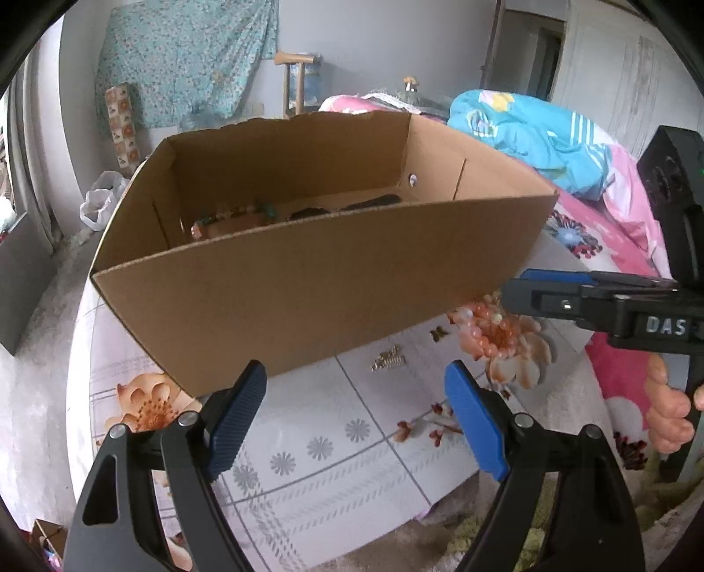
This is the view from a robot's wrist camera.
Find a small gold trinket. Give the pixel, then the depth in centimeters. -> (x=387, y=359), 18.4 cm
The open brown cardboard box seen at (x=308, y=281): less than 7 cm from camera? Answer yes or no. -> No
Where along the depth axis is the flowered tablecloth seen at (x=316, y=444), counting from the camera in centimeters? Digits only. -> 14.0
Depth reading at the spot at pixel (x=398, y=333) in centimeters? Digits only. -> 19.9
